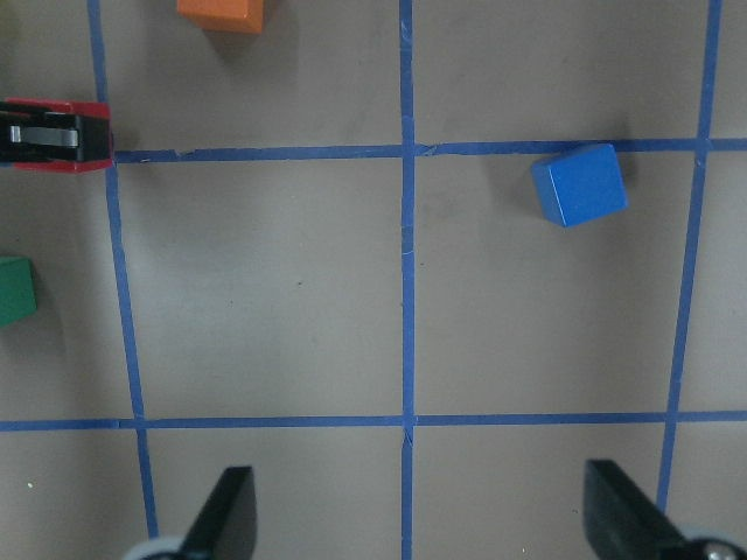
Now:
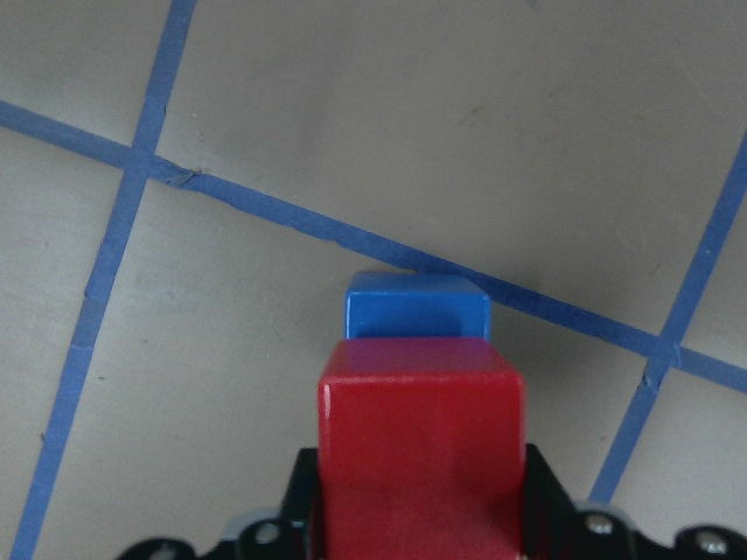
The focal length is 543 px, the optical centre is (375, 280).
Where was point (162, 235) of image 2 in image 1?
[430, 182]
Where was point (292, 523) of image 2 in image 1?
on the gripper
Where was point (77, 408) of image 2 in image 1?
[414, 284]
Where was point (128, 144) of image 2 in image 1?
[400, 143]
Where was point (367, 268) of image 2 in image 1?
[536, 160]
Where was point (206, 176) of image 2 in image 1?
[442, 145]
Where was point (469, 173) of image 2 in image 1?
[572, 92]
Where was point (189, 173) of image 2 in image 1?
[434, 146]
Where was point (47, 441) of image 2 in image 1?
[404, 306]
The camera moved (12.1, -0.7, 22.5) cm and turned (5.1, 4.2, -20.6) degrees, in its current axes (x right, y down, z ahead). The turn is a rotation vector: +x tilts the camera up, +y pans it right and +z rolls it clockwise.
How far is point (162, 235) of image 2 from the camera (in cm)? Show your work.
In image 1: (430, 182)
Lens distortion: small
Corrected for the turn = (430, 182) rotated by (-5.1, -4.2, 20.6) degrees = (412, 249)
Shift in x = 412 - 162 = 250 px
Pixels from centre = 412 - 375 = 37 px
Depth = (focal length × move right - pixels from centre × move ahead) / shift = (543 × 12.1 - 37 × 22.5) / 250 = (6570.3 - 832.5) / 250 = 5737.8 / 250 = 23.0 cm
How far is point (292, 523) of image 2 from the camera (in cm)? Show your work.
In image 1: it moves with the camera, so can't triangulate
Depth by eye ≈ 11.5 cm
